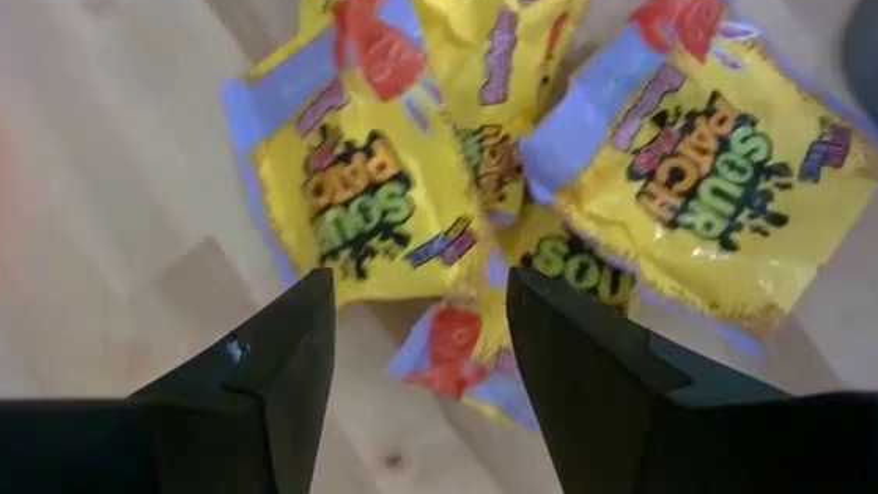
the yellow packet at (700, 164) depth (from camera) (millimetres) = 128
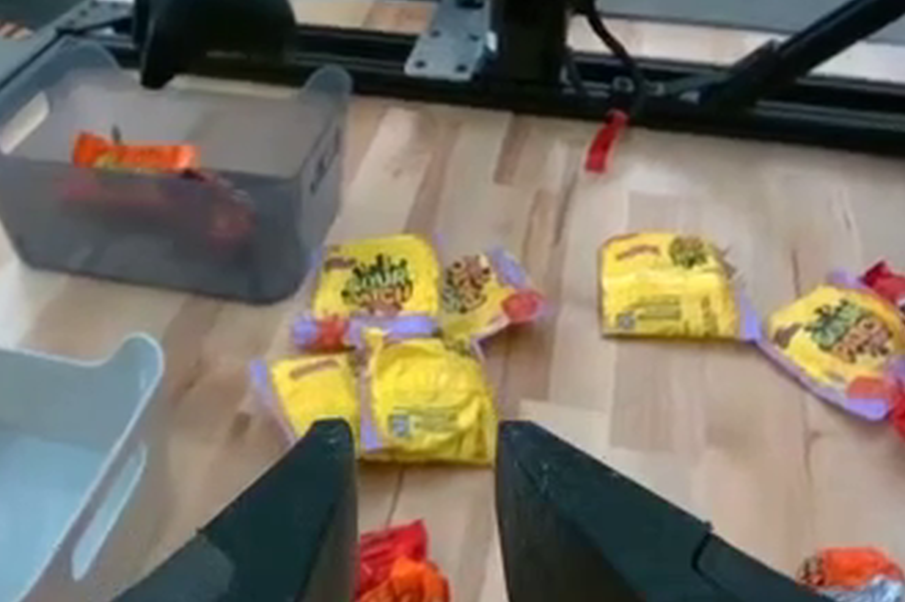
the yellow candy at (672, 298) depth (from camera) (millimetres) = 469
